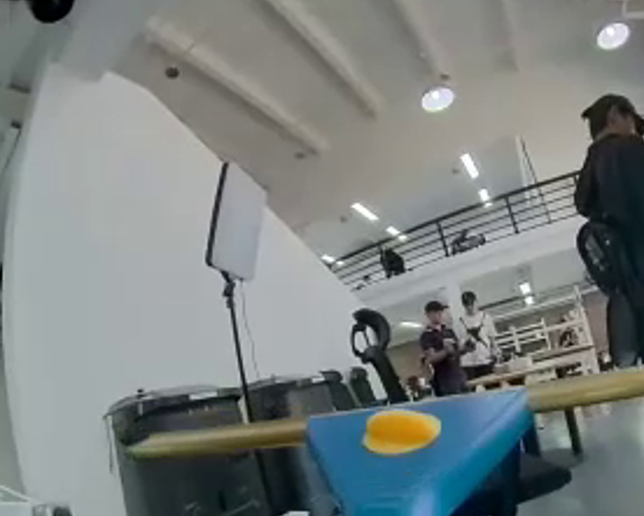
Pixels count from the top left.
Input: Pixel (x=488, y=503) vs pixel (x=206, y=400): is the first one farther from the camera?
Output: No.
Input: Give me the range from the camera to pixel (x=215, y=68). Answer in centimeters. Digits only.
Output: 545
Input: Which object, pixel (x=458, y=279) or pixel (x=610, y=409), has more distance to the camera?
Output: pixel (x=458, y=279)
